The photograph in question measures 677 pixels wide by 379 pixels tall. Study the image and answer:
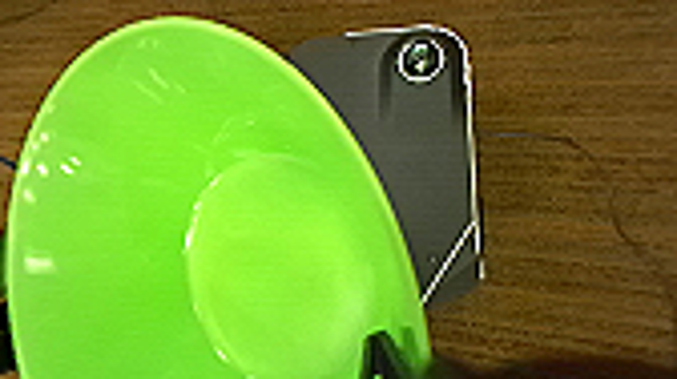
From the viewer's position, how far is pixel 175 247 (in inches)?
7.17

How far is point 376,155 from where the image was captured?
451 mm

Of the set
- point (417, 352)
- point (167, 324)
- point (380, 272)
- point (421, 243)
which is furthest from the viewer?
point (421, 243)

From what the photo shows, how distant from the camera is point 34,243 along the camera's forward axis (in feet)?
0.52

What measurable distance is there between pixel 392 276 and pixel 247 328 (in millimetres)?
90

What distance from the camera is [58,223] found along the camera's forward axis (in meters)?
0.16

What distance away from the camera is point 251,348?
172 mm

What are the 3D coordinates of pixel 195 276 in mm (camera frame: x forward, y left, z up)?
(183, 71, -44)

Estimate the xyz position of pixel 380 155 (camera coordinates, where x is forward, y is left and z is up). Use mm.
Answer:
(448, -53, 42)

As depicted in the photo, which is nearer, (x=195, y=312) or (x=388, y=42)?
(x=195, y=312)

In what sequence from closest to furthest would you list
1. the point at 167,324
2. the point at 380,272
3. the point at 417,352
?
1. the point at 417,352
2. the point at 380,272
3. the point at 167,324

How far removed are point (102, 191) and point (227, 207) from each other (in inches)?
2.16

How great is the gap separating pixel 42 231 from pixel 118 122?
0.06 metres

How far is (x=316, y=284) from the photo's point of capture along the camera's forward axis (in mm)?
159

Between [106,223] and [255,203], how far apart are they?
0.07 meters

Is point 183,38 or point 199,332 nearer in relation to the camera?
point 183,38

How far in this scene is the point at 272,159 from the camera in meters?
0.17

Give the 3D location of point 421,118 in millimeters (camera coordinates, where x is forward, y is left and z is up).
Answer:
(446, -102, 86)

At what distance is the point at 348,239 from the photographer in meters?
0.15

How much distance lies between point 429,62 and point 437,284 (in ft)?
0.88

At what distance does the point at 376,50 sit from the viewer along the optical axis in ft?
1.57

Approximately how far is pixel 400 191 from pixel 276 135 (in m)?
0.30

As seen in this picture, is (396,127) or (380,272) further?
(396,127)
